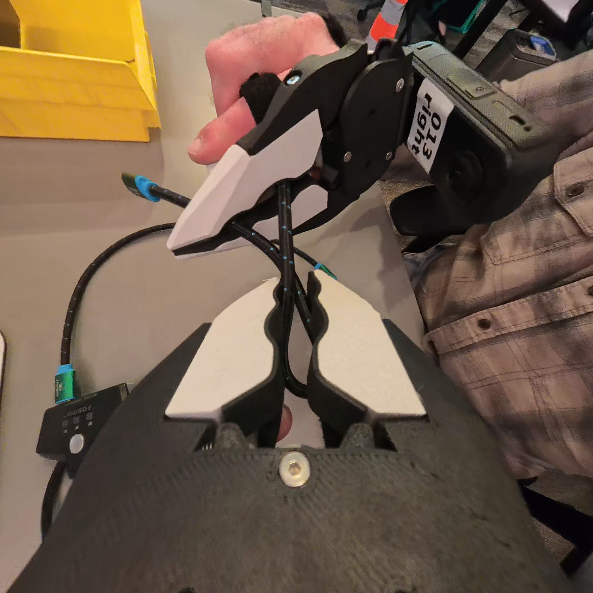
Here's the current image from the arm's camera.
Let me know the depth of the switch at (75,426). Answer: Somewhere near 20.7 centimeters.
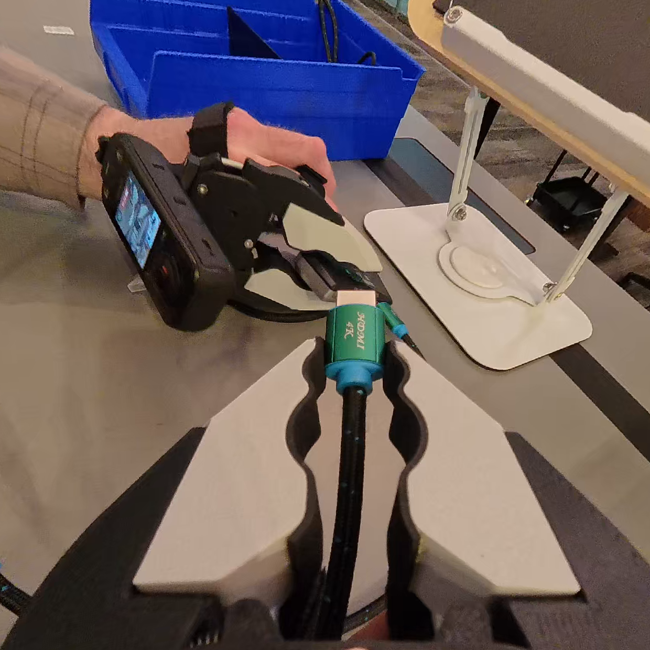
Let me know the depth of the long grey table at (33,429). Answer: Somewhere near 25.0 centimeters.
